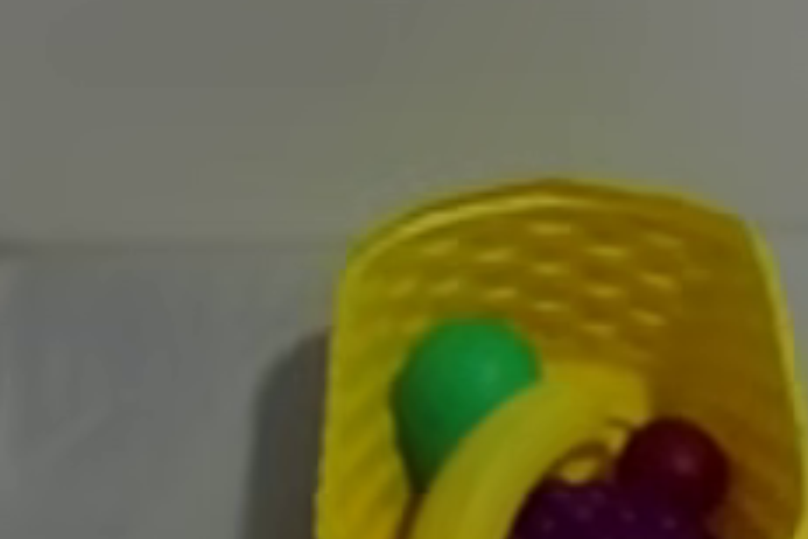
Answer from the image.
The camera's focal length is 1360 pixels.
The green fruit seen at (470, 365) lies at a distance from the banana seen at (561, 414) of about 0.049 metres.
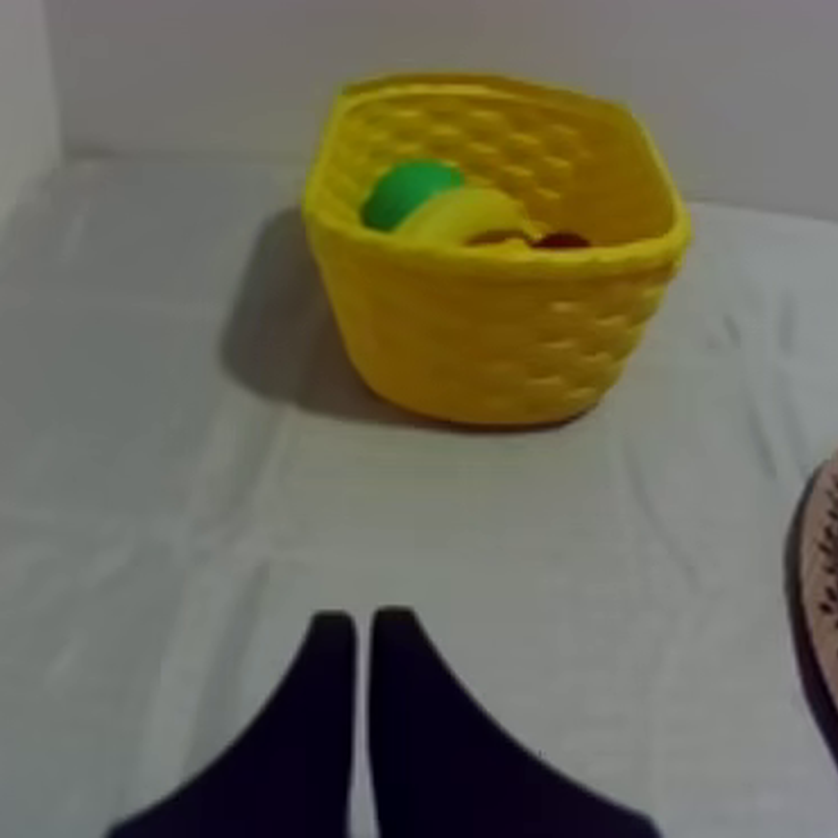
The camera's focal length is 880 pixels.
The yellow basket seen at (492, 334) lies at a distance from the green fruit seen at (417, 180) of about 0.167 metres.
